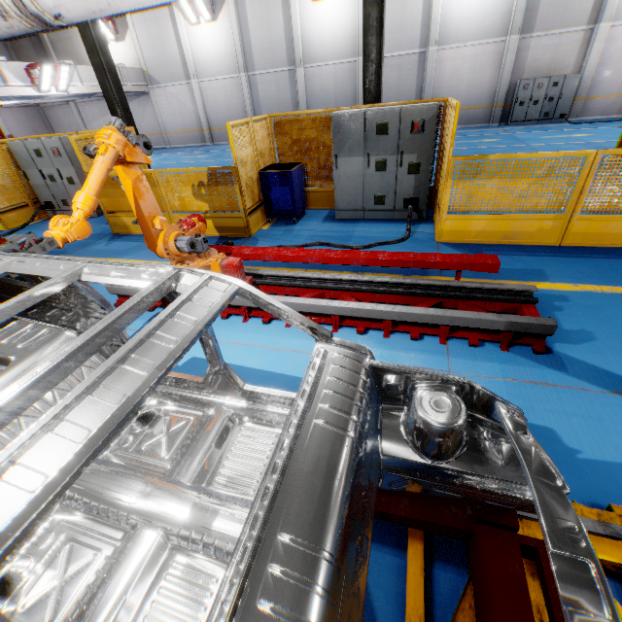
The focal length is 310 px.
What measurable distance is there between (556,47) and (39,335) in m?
25.1

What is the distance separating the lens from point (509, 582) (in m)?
1.60

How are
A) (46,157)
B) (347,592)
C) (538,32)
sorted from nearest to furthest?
1. (347,592)
2. (46,157)
3. (538,32)

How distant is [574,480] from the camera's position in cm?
234

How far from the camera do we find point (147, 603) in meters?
1.71

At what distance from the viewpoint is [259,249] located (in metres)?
4.92

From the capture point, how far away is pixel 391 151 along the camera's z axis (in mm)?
6438

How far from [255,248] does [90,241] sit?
551cm

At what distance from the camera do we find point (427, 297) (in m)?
4.13

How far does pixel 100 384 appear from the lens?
1060mm

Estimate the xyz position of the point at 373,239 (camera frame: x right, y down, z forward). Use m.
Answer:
(1.28, -1.46, 6.37)

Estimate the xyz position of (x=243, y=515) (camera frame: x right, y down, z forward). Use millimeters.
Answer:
(-413, 1252, 1903)

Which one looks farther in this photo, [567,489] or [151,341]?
[567,489]

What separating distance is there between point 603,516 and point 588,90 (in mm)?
24239

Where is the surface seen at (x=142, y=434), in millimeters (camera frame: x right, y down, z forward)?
(-1415, 1040, 2609)

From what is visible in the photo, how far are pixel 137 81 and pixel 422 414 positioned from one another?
2999 centimetres

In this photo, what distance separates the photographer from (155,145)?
26062mm

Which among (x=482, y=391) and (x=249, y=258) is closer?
(x=482, y=391)

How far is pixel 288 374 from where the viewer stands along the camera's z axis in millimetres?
3484

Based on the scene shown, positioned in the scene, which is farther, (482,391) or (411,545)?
(411,545)

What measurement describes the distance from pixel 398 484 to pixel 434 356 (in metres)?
1.93

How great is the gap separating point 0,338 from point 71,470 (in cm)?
263

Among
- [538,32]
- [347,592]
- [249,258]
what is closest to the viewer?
[347,592]
